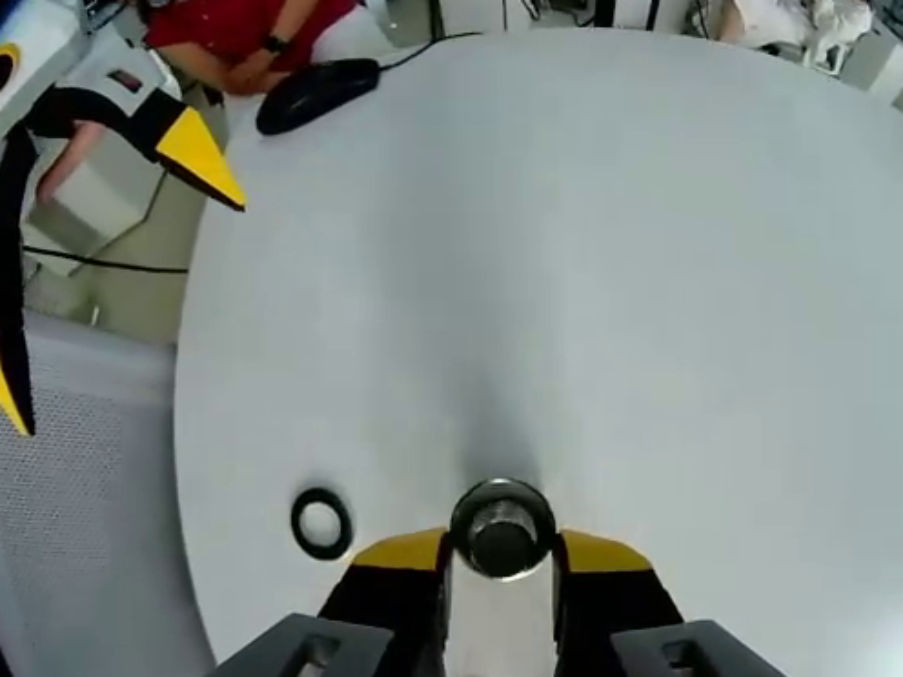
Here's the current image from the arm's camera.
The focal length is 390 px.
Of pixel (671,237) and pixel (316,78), pixel (316,78) is higher.
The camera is 0.170 metres above the work surface.
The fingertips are 0.033 metres off the work surface.
